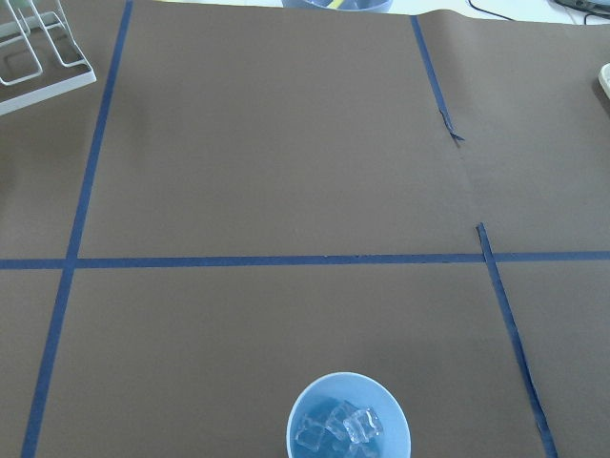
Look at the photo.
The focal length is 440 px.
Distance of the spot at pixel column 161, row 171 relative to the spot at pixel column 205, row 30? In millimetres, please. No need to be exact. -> Straight line: 239 mm.
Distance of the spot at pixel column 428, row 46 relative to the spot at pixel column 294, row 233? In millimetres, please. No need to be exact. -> Straight line: 360 mm.
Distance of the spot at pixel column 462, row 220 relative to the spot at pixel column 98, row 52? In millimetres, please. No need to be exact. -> Straight line: 476 mm.
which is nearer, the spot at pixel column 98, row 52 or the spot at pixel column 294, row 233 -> The spot at pixel column 294, row 233.
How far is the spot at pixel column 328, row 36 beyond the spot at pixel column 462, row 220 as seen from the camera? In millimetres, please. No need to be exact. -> Approximately 137 mm.
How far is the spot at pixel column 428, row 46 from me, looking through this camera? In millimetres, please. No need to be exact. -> Close to 614 mm.
